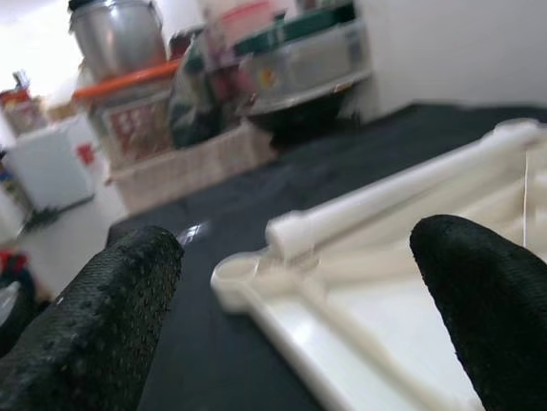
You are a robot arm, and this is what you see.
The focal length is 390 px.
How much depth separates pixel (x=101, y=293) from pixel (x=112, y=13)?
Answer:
I'd say 107.2 cm.
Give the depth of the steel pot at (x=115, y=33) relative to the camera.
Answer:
115.5 cm.
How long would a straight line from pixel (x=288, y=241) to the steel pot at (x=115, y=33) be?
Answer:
Close to 106.8 cm.
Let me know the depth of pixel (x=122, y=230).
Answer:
That's 72.0 cm.
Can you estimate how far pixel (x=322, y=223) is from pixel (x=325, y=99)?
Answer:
68.8 cm
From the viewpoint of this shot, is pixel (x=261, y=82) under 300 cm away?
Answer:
Yes.
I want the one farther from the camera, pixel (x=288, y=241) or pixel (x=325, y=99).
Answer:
My answer is pixel (x=325, y=99).
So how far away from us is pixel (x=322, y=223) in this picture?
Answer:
Maybe 40.4 cm.
